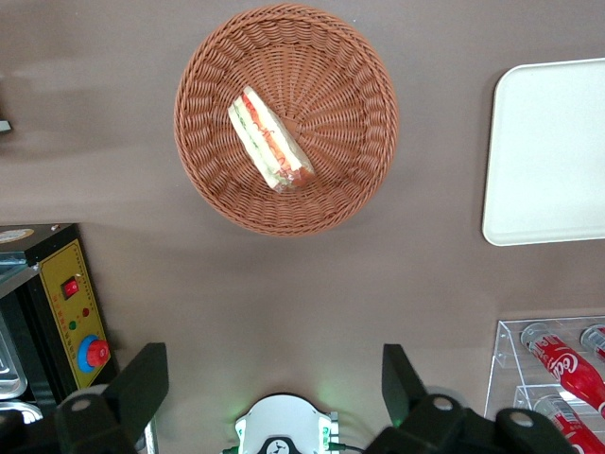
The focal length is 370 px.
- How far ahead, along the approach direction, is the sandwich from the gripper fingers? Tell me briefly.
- Approx. 0.302m.
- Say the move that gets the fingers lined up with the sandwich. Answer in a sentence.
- The offset is 0.029m to the left and 0.112m up.
